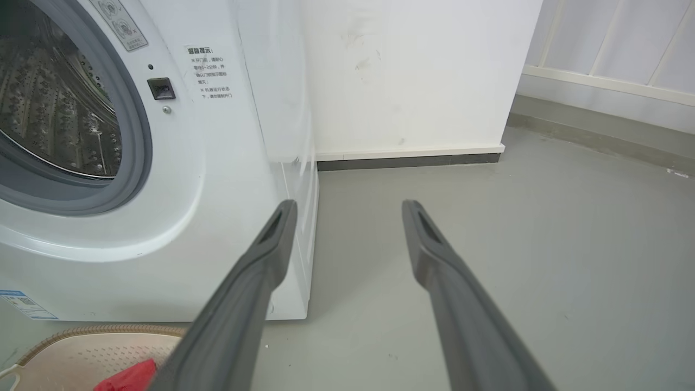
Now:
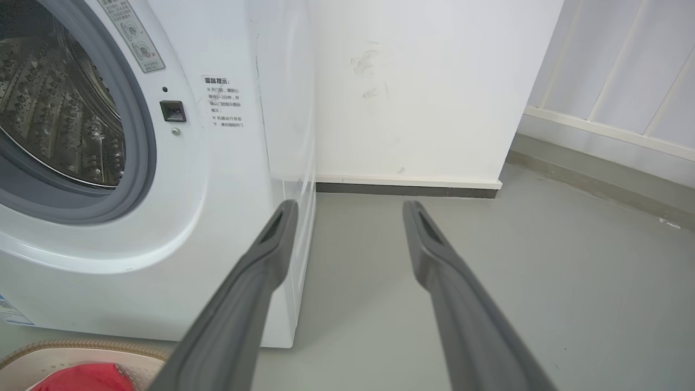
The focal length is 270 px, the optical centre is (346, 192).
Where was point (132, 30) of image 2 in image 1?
[111, 8]
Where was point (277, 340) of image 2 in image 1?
[291, 313]
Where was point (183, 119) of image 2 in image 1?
[172, 96]
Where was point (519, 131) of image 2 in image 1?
[519, 93]
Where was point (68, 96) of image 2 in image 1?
[61, 95]
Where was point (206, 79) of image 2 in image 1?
[189, 50]
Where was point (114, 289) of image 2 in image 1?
[129, 276]
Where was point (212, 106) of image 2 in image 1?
[198, 78]
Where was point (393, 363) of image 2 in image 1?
[405, 326]
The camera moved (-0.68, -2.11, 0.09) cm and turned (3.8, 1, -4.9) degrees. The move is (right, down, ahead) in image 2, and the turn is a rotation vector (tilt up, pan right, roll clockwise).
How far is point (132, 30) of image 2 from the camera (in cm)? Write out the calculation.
Same point in image 1: (111, 8)
Lens distortion: too large to triangulate
Estimated depth ~ 24.1 cm
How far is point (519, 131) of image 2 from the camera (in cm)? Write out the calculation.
Same point in image 1: (519, 93)
Lens distortion: small
Corrected for the turn = (519, 93) rotated by (-3.8, -1, 4.9) degrees = (516, 128)
Disparity in x = 516 - 519 = -3 px, too small to triangulate
Estimated depth ~ 141.7 cm
